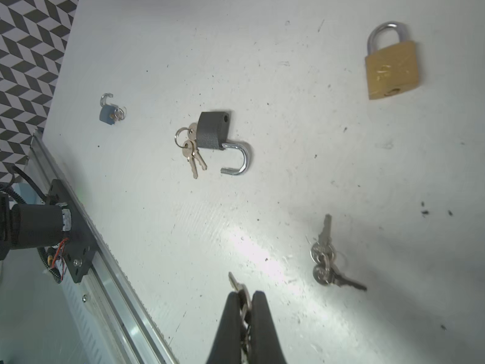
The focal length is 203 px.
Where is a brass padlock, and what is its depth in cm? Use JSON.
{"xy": [392, 70], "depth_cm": 11.5}
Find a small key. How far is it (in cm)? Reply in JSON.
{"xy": [233, 280], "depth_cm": 16.1}
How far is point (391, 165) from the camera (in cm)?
12.1
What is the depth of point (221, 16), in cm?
20.3
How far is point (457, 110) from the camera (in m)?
0.107
